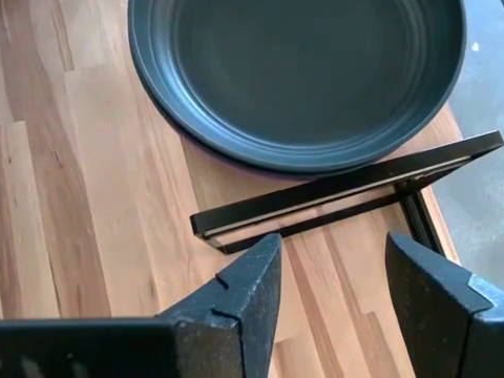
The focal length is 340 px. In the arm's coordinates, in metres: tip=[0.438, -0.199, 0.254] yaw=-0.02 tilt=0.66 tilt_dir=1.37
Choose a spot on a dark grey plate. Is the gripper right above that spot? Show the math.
Dark grey plate: at (297, 72)
Going straight down, the gripper lands at: (279, 276)
Error right in the picture: about -0.004 m
Error up in the picture: about 0.116 m
Picture right, in the arm's axes = (cos(yaw), sin(yaw)) = (cos(-0.02), sin(-0.02)) = (1.000, -0.020)
Picture up, in the arm's axes = (-sin(yaw), cos(yaw)) = (0.020, 1.000)
Move = error right * picture right + error up * picture up = -0.004 * (1.000, -0.020) + 0.116 * (0.020, 1.000) = (-0.002, 0.116) m
New position = tip + move = (0.438, -0.199) + (-0.002, 0.116) = (0.436, -0.083) m
Length of the move = sqrt((-0.002)^2 + 0.116^2) = 0.116 m
Lined up (within 0.02 m)? 0.116 >= 0.02, so no
